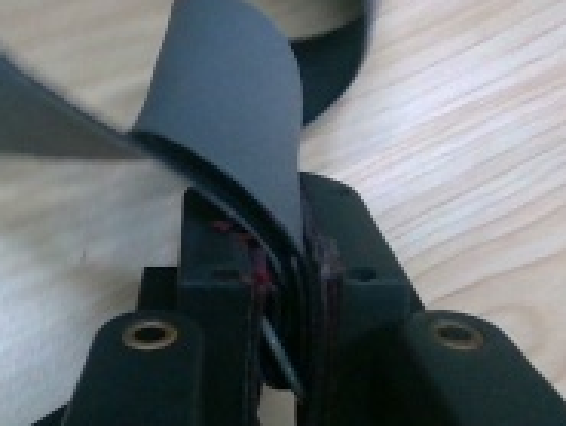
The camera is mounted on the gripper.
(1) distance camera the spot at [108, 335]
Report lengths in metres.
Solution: Roughly 0.072 m from the viewpoint.
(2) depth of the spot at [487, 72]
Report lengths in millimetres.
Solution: Approximately 159 mm.
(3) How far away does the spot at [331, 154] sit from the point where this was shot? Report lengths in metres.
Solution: Roughly 0.144 m from the viewpoint.
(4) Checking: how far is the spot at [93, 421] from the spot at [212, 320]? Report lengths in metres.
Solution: About 0.022 m, straight-line.
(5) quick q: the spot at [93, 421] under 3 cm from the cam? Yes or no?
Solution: No.
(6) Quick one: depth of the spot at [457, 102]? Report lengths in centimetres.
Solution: It's 15.4 cm away.
